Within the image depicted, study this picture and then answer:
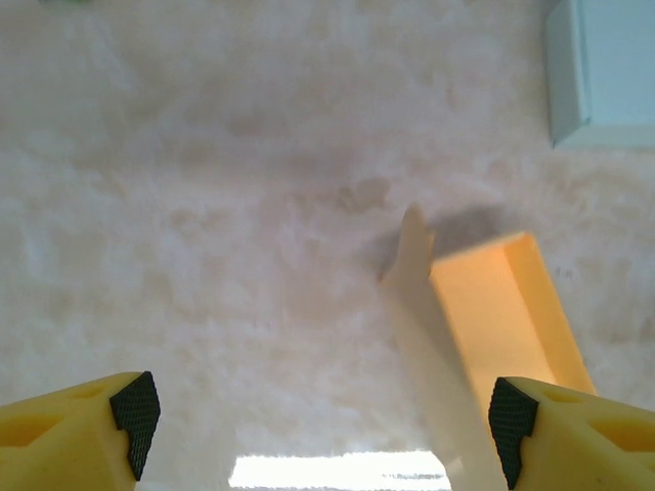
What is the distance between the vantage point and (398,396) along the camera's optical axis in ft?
0.991

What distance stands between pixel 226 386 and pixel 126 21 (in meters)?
0.312

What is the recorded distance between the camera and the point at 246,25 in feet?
1.094

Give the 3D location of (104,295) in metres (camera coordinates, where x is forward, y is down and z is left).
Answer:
(0.314, 0.036, 0.170)

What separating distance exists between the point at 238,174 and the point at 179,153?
2.04 inches

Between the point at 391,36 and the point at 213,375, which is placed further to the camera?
the point at 391,36

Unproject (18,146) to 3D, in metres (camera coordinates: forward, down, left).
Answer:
(0.327, -0.084, 0.248)

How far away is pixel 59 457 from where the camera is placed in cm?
6.2

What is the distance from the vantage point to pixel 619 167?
0.315 meters

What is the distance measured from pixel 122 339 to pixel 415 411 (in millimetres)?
231

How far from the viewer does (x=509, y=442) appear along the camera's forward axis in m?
0.086

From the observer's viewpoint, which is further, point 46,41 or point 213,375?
point 46,41

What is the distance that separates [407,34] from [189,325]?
0.294m

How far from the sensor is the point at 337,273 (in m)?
0.312

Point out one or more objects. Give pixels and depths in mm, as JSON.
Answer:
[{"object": "box", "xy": [501, 317], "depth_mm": 305}]

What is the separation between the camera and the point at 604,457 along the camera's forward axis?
5.9 cm

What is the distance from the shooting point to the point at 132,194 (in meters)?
0.322

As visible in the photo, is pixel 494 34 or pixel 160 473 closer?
pixel 160 473
